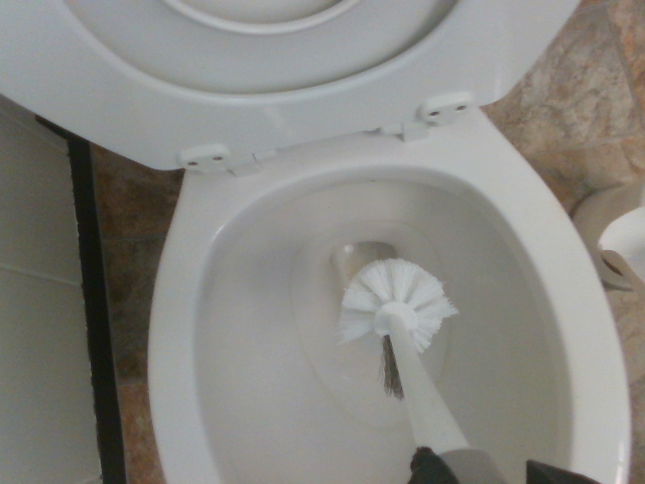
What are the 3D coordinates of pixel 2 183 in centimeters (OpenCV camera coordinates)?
(-40.4, -6.5, 77.5)

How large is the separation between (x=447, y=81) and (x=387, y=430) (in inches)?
13.98

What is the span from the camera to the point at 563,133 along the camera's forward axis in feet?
2.829

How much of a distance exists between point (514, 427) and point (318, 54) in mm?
338

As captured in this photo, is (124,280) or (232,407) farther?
(124,280)

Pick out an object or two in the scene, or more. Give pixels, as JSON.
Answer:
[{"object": "toilet brush", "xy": [395, 312]}]

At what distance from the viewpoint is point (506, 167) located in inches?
19.12

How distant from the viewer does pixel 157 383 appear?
481 millimetres

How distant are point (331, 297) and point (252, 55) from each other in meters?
0.372

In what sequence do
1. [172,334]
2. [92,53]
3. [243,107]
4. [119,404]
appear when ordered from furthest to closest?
[119,404], [172,334], [243,107], [92,53]

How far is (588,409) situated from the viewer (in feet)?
1.424

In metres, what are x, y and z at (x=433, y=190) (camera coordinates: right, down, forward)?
(0.098, -0.040, 0.544)

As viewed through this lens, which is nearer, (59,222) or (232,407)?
(232,407)

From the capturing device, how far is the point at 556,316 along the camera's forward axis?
45.3 cm

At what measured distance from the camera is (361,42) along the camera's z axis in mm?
387

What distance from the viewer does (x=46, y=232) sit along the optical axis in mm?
841

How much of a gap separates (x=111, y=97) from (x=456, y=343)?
0.400 metres

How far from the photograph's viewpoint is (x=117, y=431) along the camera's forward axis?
85.2 cm
